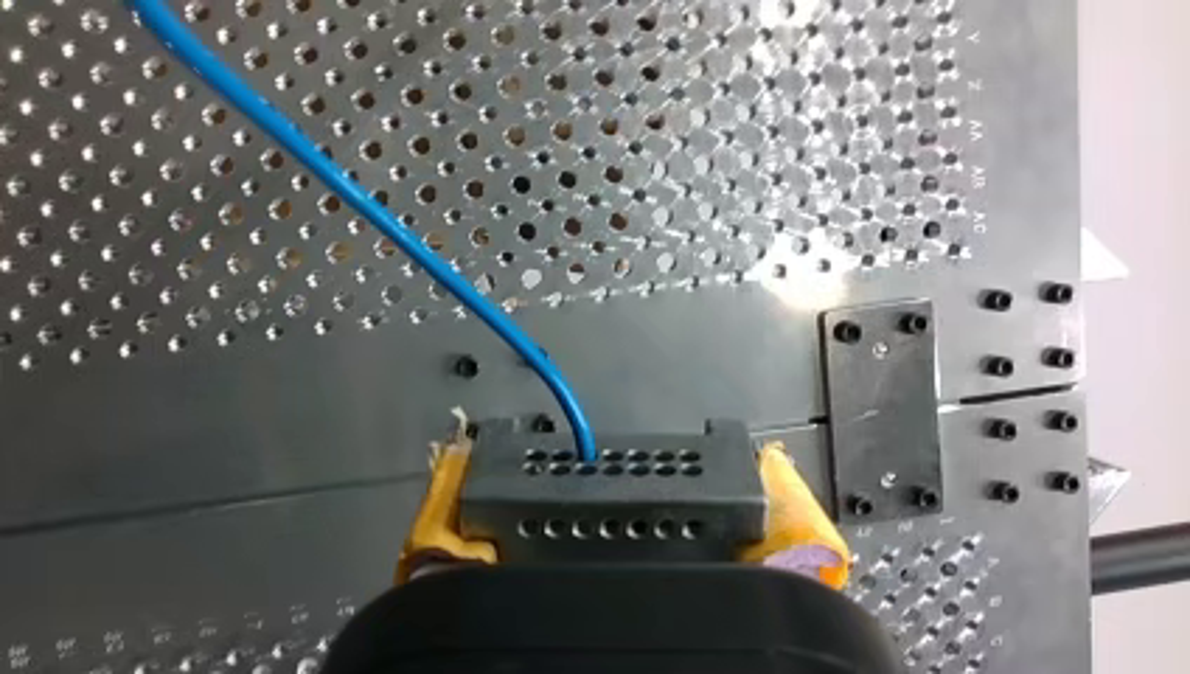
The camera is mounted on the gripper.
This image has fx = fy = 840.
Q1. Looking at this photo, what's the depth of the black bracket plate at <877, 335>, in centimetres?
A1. 38.0cm

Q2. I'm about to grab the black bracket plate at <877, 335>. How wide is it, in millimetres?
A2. 49mm

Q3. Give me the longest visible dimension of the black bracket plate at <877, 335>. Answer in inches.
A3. 3.9in

